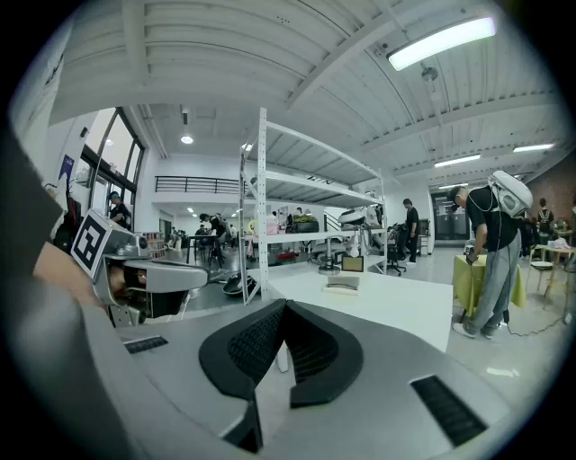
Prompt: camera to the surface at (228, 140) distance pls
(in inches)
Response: 178.4

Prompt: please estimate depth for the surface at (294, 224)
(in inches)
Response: 57.0

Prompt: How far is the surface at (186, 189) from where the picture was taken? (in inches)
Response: 206.2

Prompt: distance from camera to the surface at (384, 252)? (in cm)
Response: 182.9

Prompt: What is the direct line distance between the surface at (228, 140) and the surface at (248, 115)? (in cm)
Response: 168.4

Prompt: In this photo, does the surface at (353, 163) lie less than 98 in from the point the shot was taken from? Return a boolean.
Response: true

